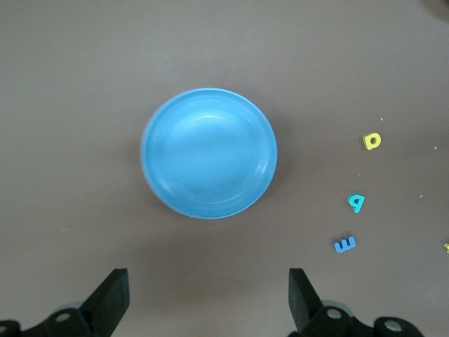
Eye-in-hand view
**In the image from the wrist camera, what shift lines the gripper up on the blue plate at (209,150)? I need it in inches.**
Left: 0.7 in / up: 2.8 in.

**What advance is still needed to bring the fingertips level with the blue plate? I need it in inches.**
About 10.2 in.

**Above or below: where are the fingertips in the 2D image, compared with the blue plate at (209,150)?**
Below.

